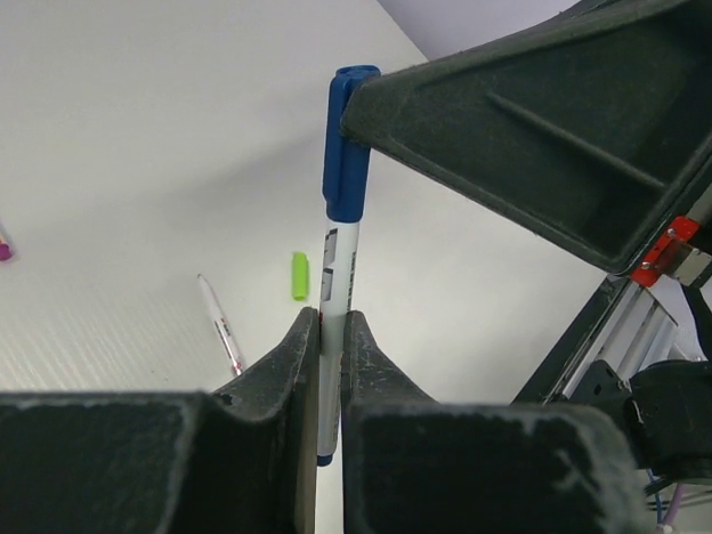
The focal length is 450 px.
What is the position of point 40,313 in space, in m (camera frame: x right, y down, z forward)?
(-0.203, 0.030, 0.283)

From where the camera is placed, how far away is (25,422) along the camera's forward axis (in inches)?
1.31

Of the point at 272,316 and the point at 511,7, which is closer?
the point at 272,316

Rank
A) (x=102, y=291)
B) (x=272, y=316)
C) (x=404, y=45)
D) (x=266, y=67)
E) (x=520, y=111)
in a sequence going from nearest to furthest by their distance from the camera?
(x=520, y=111)
(x=102, y=291)
(x=272, y=316)
(x=266, y=67)
(x=404, y=45)

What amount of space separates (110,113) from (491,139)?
0.370 meters

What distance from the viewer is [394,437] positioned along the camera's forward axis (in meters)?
0.033

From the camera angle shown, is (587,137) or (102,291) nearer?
(587,137)

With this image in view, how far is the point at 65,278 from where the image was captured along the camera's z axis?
0.982ft

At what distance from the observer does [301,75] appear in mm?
508

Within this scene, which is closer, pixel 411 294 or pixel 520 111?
pixel 520 111

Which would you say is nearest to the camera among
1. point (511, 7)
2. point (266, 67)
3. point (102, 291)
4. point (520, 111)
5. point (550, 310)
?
point (520, 111)

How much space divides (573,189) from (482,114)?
0.105ft

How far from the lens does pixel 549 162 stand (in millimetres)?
114

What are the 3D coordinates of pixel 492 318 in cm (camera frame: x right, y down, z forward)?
(14.3, 5.4, 46.8)

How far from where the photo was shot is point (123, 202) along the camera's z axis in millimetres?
343

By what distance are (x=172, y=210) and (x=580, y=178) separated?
0.319 meters

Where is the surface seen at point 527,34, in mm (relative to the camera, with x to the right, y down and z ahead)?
(40, -54, 103)

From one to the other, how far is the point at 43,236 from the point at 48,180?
4.7 centimetres

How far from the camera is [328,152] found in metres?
0.119

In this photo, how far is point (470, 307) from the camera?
1.511ft

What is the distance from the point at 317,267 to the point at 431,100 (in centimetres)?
29.7

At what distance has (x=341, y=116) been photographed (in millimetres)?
112

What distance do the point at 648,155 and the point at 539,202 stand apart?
0.029 m
